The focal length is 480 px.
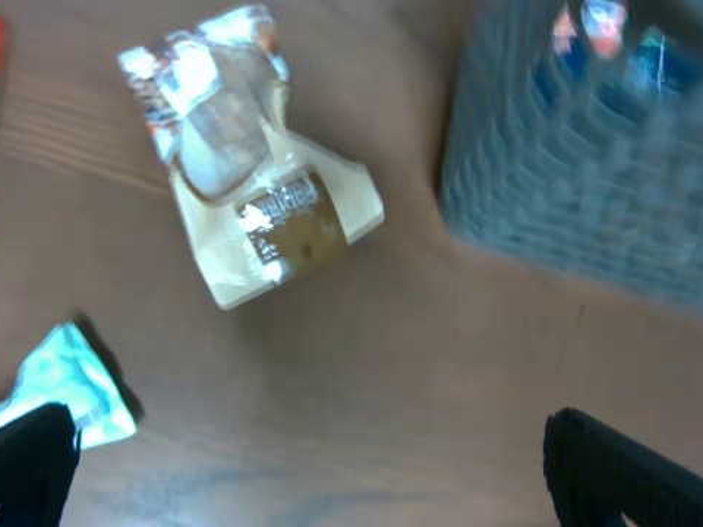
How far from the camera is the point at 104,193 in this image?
0.358 meters

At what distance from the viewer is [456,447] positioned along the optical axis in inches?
14.14

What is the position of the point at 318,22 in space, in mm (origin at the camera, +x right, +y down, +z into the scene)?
(-32, -231, 453)

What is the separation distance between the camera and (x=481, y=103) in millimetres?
314

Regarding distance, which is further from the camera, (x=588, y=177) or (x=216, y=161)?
(x=216, y=161)

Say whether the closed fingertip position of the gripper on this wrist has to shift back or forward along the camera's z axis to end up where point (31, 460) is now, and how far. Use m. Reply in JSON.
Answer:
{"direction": "back", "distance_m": 0.018}

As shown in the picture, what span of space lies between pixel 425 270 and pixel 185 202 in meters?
0.201

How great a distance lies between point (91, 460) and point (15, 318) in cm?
11.4

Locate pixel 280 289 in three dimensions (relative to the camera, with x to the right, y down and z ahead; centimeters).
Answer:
(-5.6, 2.0, 36.6)

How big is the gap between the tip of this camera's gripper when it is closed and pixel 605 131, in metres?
0.197

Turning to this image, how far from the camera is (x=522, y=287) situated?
41.2 centimetres

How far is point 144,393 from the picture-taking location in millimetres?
322

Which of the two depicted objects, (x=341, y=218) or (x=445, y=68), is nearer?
(x=341, y=218)

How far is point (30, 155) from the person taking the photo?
0.354m

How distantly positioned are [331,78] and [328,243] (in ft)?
0.554

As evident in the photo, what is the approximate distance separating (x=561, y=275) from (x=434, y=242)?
0.115 metres

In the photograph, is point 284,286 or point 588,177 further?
point 284,286

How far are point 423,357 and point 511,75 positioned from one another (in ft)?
0.692

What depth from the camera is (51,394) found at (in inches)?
10.80

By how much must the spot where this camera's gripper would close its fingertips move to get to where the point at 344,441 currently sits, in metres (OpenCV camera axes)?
(0.004, 0.094, 0.248)

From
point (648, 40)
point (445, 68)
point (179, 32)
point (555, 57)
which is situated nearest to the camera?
point (648, 40)

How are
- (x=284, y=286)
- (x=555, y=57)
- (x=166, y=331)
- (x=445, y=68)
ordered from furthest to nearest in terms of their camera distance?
(x=445, y=68) > (x=284, y=286) > (x=166, y=331) > (x=555, y=57)

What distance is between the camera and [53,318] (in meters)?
0.322

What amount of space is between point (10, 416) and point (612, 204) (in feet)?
1.195

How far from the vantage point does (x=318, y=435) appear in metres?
0.340

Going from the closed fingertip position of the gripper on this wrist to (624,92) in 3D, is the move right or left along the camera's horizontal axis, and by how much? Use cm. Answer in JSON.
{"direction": "right", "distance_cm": 11.9}

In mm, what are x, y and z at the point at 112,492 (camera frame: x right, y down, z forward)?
(-158, 151, 299)
